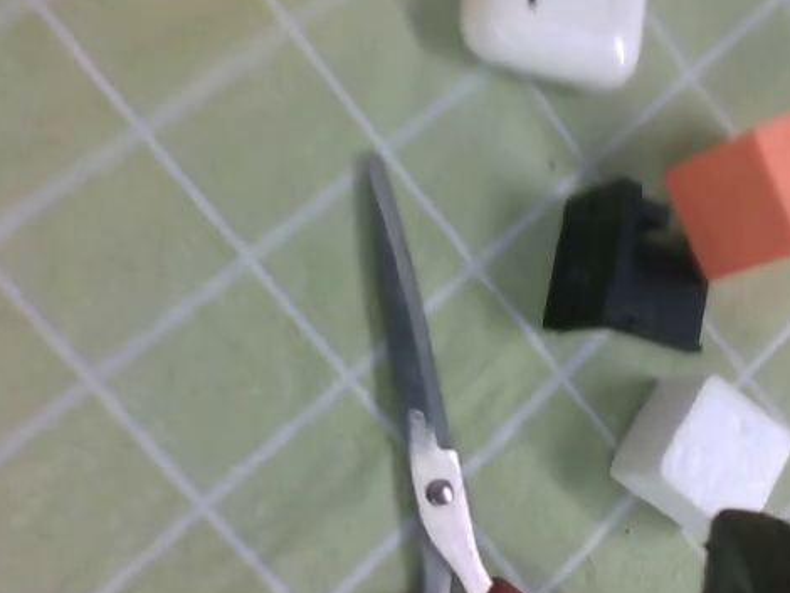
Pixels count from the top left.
1. So how far is the orange block at x=763, y=188 from the scissors at x=449, y=578? In cm, please. Number only.
12.3
2. How far are the white earbud case at x=552, y=15 and the white block at x=705, y=451 from each other? In cm, please. Number only.
12.0
3. Would a ruler show the white block at x=705, y=451 as wider than 7 cm? (yes/no)
No.
4. For this image, determine the depth of the white earbud case. In cm, please. Number only.
26.6
